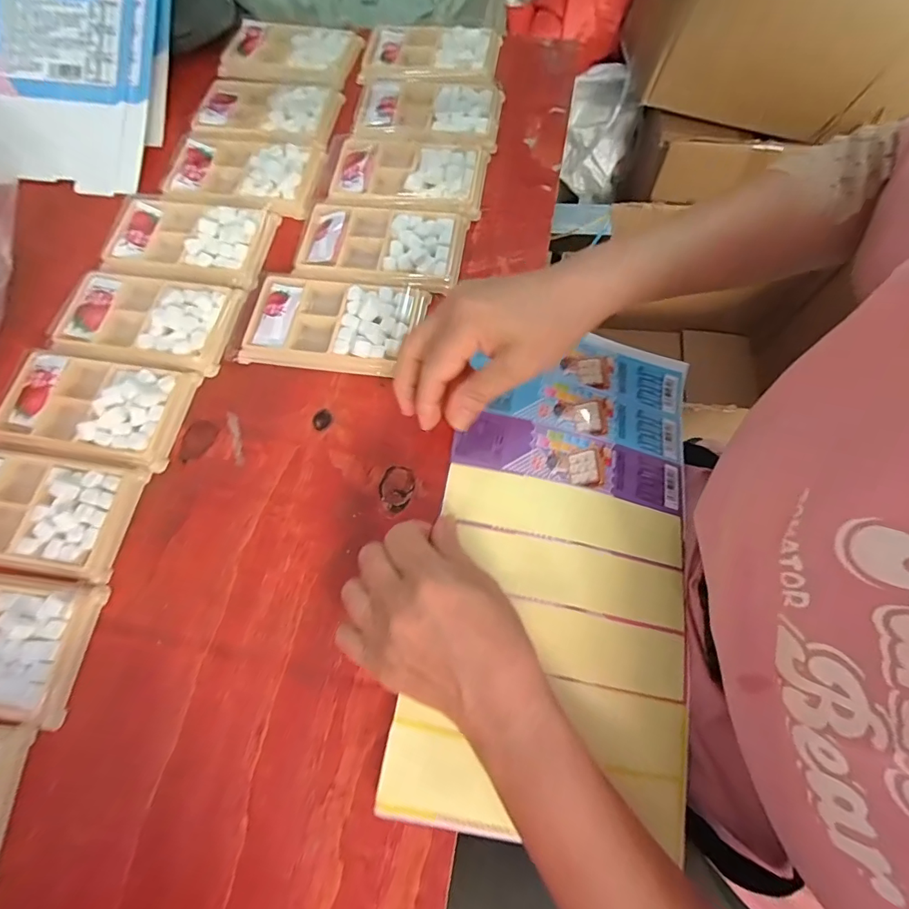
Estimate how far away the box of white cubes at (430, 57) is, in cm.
44.6
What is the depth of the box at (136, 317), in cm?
36.1
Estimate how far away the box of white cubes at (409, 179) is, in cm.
39.9
